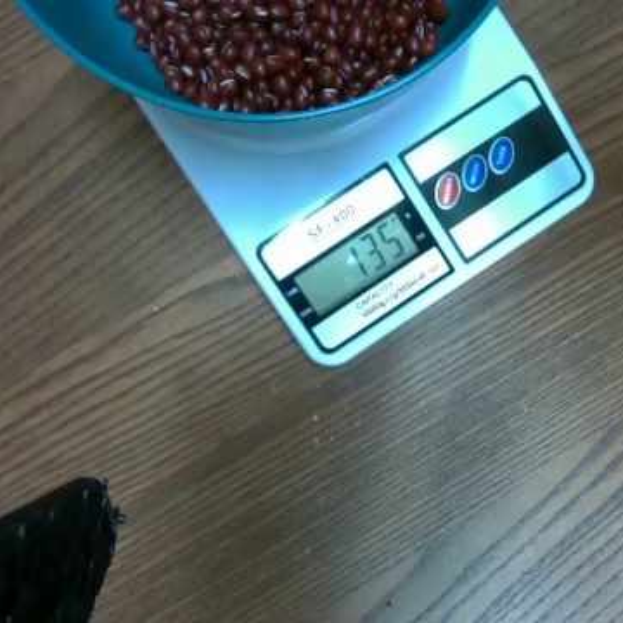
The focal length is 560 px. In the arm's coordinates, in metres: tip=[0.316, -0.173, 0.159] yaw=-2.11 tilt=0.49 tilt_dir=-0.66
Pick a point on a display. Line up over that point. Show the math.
Display: at (364, 258)
Where the gripper would land: (363, 395)
Offset right in the picture ≈ -0.001 m
Offset up in the picture ≈ 0.061 m
Picture right, in the arm's axes = (cos(yaw), sin(yaw)) = (cos(-2.11), sin(-2.11)) = (-0.513, -0.858)
Picture up, in the arm's axes = (-sin(yaw), cos(yaw)) = (0.858, -0.513)
Move = offset right × picture right + offset up × picture up = -0.001 × (-0.513, -0.858) + 0.061 × (0.858, -0.513) = (0.053, -0.030) m
Target = tip + move = (0.316, -0.173) + (0.053, -0.030) = (0.369, -0.203) m
Length of the move = √(0.053² + (-0.030)²) = 0.061 m
Lined up already (within 0.02 m)? 0.061 ≥ 0.02, so no
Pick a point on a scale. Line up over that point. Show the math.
Scale: at (369, 213)
Where the gripper would land: (363, 395)
Offset right in the picture ≈ 0.001 m
Offset up in the picture ≈ 0.081 m
Picture right, in the arm's axes = (cos(yaw), sin(yaw)) = (cos(-2.11), sin(-2.11)) = (-0.513, -0.858)
Picture up, in the arm's axes = (-sin(yaw), cos(yaw)) = (0.858, -0.513)
Move = offset right × picture right + offset up × picture up = 0.001 × (-0.513, -0.858) + 0.081 × (0.858, -0.513) = (0.069, -0.042) m
Target = tip + move = (0.316, -0.173) + (0.069, -0.042) = (0.385, -0.215) m
Length of the move = √(0.069² + (-0.042)²) = 0.081 m
Lined up already (within 0.02 m)? 0.081 ≥ 0.02, so no
